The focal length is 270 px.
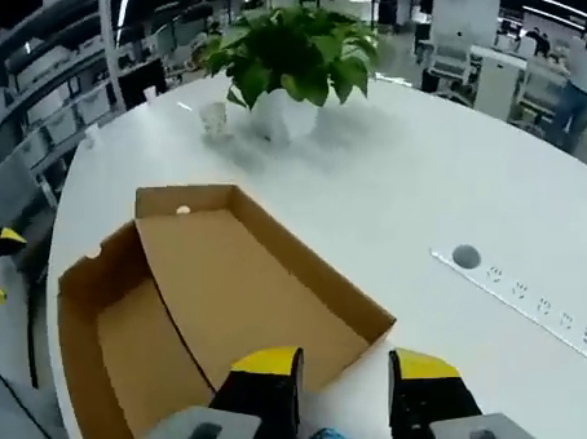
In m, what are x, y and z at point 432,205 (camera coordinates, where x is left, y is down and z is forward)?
(-0.211, -0.021, 0.379)

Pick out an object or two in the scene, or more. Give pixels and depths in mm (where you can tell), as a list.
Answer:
- small white cup (212,118): 632 mm
- round cable port (467,258)
- long strip (532,305): 224 mm
- box (203,305): 228 mm

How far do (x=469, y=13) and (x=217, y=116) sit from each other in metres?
5.446

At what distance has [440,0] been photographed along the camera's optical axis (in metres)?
3.331

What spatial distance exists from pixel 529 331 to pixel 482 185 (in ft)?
0.940

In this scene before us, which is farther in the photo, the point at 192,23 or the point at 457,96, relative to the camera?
the point at 192,23

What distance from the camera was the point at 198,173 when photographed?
0.548 m

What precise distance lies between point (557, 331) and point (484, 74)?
2909 millimetres

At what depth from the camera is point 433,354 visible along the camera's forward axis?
223 millimetres

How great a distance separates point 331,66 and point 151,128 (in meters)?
0.725

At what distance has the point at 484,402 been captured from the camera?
169 mm

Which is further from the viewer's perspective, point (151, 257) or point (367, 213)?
point (367, 213)

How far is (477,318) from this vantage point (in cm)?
23.7

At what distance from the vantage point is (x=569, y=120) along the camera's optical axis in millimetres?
1338

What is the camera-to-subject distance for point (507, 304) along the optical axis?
0.238 m

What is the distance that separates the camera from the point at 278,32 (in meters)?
0.402

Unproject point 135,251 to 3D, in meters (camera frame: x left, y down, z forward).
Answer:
(0.221, 0.041, 0.330)

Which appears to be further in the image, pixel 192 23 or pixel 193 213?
pixel 192 23
